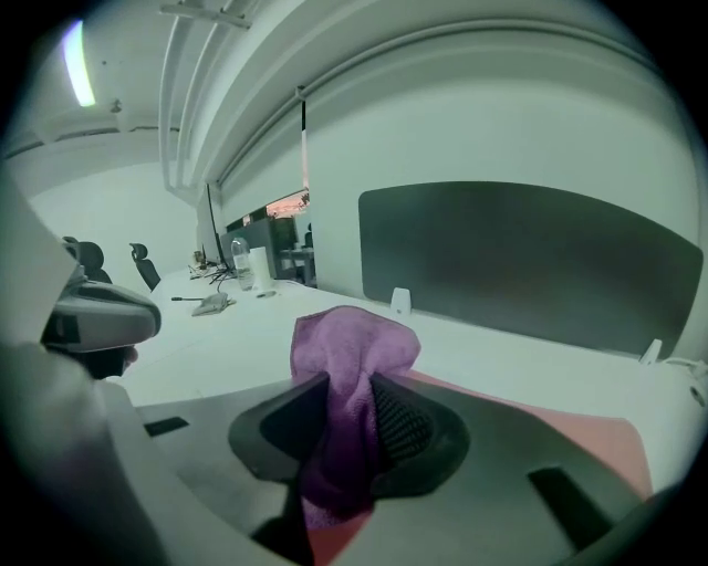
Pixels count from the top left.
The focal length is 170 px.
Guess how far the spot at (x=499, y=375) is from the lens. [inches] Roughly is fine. 6in
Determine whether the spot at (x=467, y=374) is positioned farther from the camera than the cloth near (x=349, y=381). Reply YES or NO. YES
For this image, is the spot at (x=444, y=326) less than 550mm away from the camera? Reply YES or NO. YES
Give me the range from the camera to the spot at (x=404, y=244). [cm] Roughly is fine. 30cm
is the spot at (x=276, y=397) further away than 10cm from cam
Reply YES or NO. NO
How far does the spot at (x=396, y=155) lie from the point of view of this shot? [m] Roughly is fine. 0.48m
